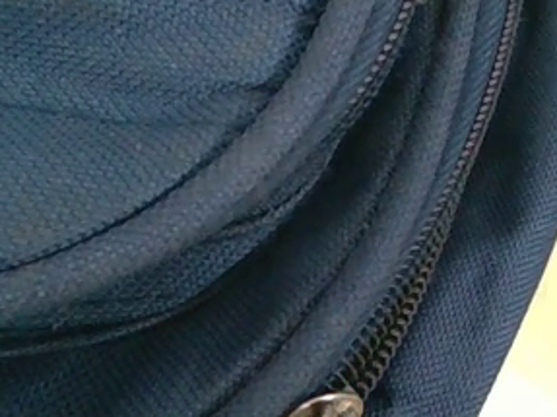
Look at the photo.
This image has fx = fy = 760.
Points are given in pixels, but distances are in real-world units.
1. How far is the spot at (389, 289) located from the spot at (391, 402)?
1.3 inches
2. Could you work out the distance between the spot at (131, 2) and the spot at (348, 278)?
1.3 inches
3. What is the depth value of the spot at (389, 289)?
3.2 inches
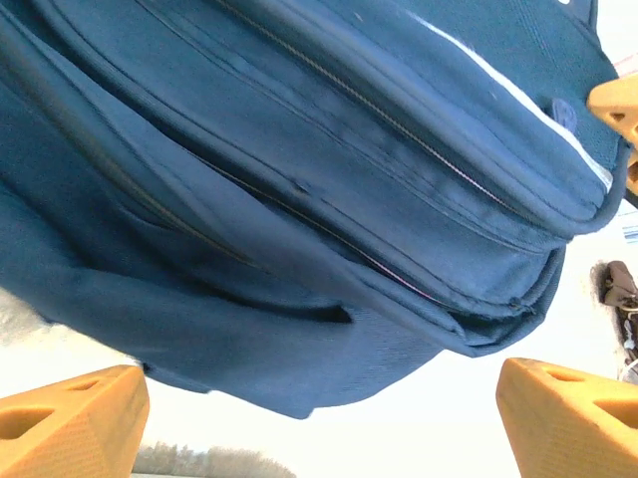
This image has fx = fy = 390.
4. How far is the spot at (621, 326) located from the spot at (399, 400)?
14.1 inches
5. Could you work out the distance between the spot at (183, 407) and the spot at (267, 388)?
1.8 inches
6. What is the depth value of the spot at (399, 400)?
8.8 inches
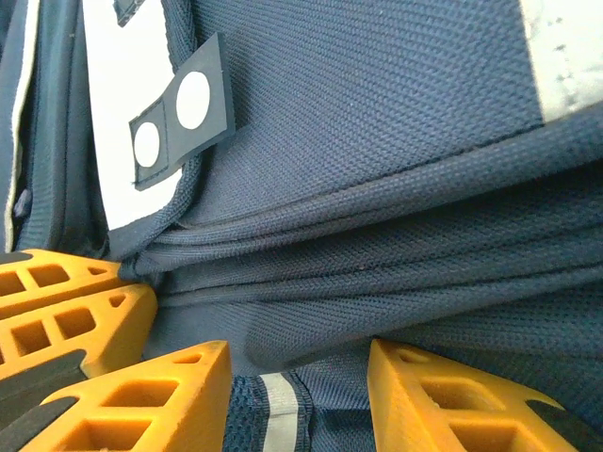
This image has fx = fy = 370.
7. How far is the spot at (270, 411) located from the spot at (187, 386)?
2.0 inches
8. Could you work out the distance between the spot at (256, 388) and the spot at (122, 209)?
3.0 inches
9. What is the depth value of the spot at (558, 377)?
2.5 inches
